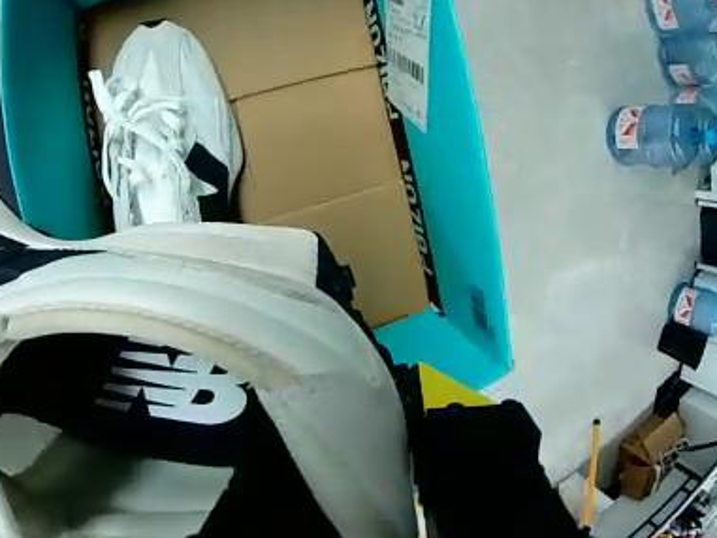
nearer to lens (point (557, 444) / point (384, 294)) - point (384, 294)
the shoebox seen at (462, 160) z-depth - 25.5 cm
depth at the shoe seen at (140, 324) - 6.6 cm
